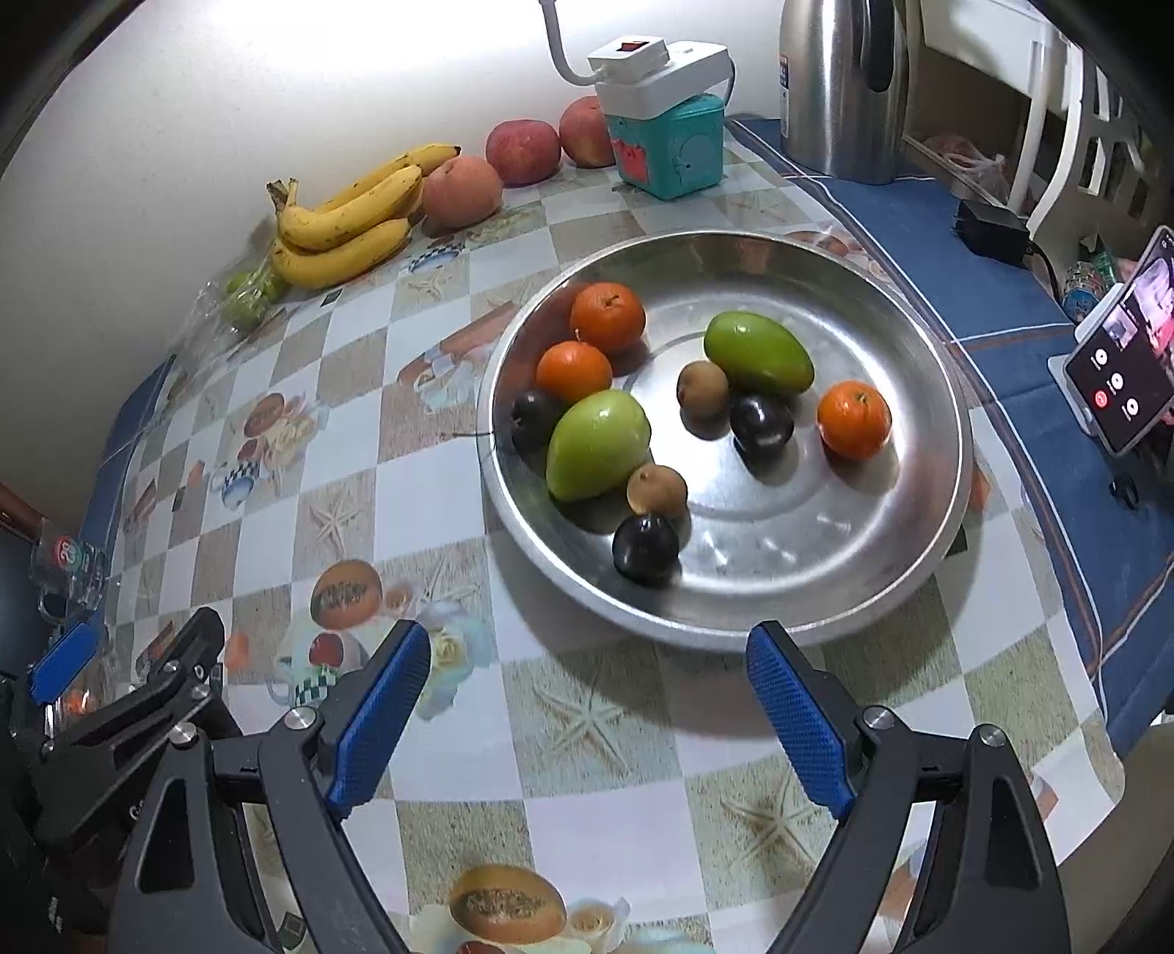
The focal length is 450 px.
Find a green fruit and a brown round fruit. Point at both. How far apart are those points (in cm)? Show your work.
Green fruit: pixel (601, 439), depth ≈ 18.3 cm
Brown round fruit: pixel (703, 389), depth ≈ 19.6 cm
Offset in the image plane ≈ 5.4 cm
Depth offset = 19.6 - 18.3 = 1.3 cm
Distance = sqrt(offset in the image plane^2 + depth offset^2) = sqrt(5.4^2 + 1.3^2) = 5.6 cm
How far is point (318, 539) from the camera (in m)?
0.236
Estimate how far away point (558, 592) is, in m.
0.194
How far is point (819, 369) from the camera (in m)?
0.212
